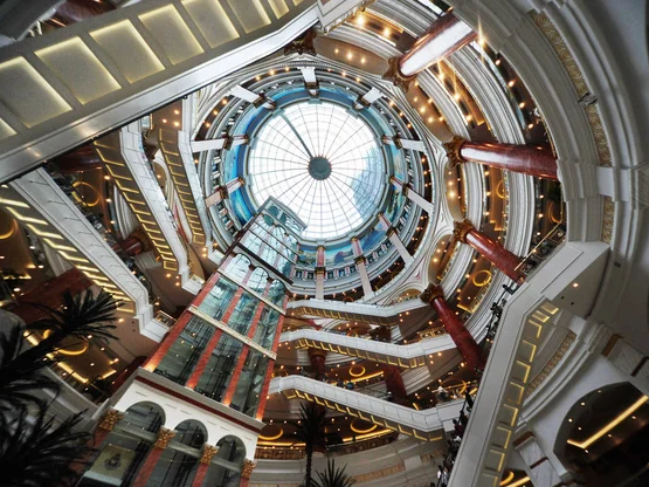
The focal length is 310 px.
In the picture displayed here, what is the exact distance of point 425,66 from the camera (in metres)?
14.9

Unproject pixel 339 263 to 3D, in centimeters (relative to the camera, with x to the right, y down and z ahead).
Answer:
(213, 286, 4339)

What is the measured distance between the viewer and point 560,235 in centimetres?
1144

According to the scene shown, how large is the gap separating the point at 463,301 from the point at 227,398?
59.0 ft

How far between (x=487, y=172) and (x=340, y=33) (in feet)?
39.9

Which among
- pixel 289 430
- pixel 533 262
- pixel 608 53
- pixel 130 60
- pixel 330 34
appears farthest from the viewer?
pixel 289 430

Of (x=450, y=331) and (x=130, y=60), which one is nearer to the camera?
(x=130, y=60)

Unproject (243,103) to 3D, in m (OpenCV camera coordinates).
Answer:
(-8.70, -15.08, 33.81)

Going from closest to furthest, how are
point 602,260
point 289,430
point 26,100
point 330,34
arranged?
point 26,100, point 602,260, point 330,34, point 289,430

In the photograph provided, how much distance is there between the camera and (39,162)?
447 cm

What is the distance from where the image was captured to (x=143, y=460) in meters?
12.0

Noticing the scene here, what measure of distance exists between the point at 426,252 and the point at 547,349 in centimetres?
1638

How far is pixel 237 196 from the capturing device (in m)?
41.1

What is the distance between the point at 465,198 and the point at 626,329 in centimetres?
1339

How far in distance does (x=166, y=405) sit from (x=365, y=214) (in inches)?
1421

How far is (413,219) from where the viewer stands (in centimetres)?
3391

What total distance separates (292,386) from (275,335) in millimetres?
3997

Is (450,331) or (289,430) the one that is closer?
(450,331)

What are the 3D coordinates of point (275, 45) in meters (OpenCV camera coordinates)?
(-1.25, -5.06, 7.99)

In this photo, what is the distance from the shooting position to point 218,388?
16.0 meters

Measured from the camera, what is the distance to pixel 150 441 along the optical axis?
12.5 metres

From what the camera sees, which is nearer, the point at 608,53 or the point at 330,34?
the point at 608,53

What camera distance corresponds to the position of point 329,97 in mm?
37439
